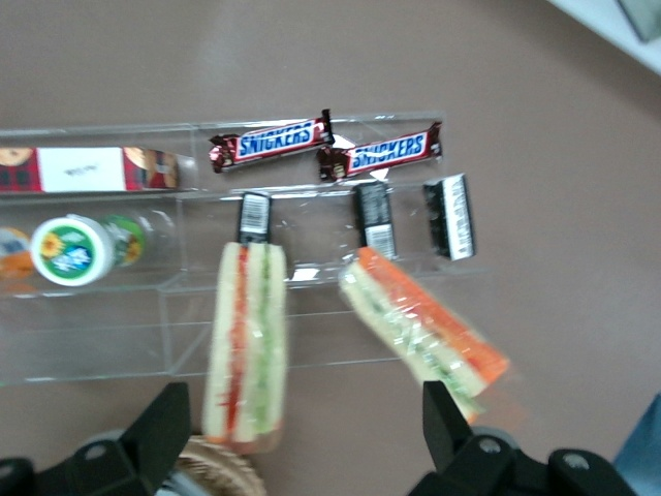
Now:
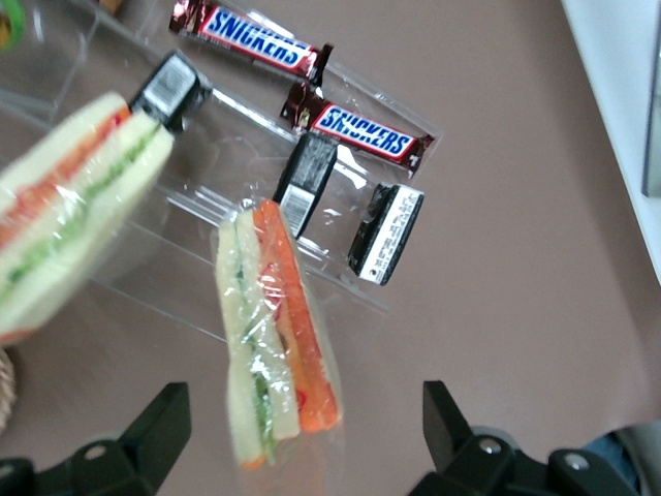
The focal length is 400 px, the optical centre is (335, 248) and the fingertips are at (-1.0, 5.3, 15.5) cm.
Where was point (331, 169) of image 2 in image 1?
[388, 200]
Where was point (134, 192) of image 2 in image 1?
[282, 296]
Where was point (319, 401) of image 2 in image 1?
[486, 358]
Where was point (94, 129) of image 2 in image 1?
[236, 273]
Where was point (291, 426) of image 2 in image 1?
[479, 383]
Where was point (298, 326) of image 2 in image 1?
[440, 318]
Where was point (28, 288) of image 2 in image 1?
[271, 389]
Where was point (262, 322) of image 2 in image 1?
[415, 331]
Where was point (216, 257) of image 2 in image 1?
[352, 306]
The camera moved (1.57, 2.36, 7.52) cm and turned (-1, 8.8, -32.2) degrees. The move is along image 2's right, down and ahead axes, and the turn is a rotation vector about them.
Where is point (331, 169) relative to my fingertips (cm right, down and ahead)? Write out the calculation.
Match in image 1: (388, 200)
Lens distortion: small
Without the rotation = (388, 200) rotated by (1, -8.8, 32.2) degrees = (349, 212)
Parallax in y = 212 - 169 = 43 px
Pixels from centre = 212 - 248 = -36 px
Depth = (focal length * move down - pixels from centre * move ahead) / parallax = (400 * 2.36 - (-36) * 7.52) / 43 = (944 - (-270.72)) / 43 = 1214.72 / 43 = 28.2 cm
Right of the camera = (x - centre x) * depth / focal length = (331 - 335) * 28.2 / 400 = -0.3 cm
Down from the camera = (y - centre y) * depth / focal length = (169 - 248) * 28.2 / 400 = -5.6 cm
From the fingertips = (right, down, depth) - fingertips = (-0.3, -5.6, 28.2) - (-1.0, 5.3, 15.5) = (0.7, -10.9, 12.7) cm
Between the fingers? no
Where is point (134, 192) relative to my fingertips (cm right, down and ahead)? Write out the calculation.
Match in image 1: (282, 296)
Lens distortion: small
Without the rotation = (282, 296) rotated by (1, -8.8, 32.2) degrees = (205, 237)
Parallax in x = 205 - 134 = 71 px
Pixels from centre = 205 - 335 = -130 px
Depth = (focal length * move right - pixels from centre * move ahead) / parallax = (400 * 1.57 - (-130) * 7.52) / 71 = (628 - (-977.6)) / 71 = 1605.6 / 71 = 22.6 cm
Right of the camera = (x - centre x) * depth / focal length = (134 - 335) * 22.6 / 400 = -11.4 cm
Down from the camera = (y - centre y) * depth / focal length = (192 - 248) * 22.6 / 400 = -3.2 cm
From the fingertips = (right, down, depth) - fingertips = (-11.4, -3.2, 22.6) - (-1.0, 5.3, 15.5) = (-10.4, -8.5, 7.1) cm
Between the fingers? no
